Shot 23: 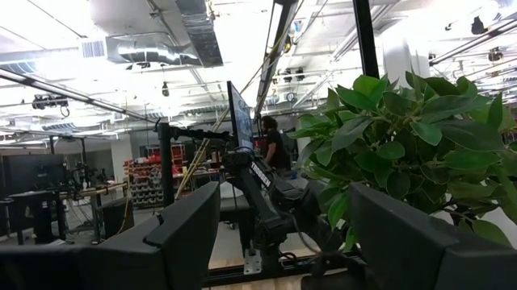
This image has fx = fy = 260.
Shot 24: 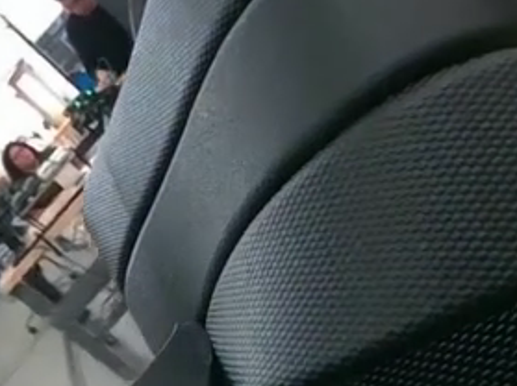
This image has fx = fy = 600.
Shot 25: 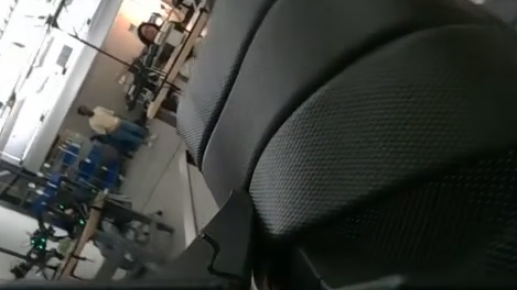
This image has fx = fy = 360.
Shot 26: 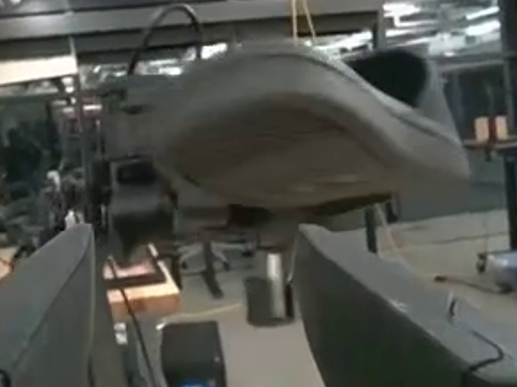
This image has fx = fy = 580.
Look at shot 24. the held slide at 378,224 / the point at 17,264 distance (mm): 2862
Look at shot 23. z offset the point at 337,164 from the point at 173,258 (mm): 196
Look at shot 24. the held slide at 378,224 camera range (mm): 84
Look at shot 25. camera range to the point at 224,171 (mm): 117
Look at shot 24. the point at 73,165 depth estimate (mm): 3024
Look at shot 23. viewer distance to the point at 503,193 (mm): 208
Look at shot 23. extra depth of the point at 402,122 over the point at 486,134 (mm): 34
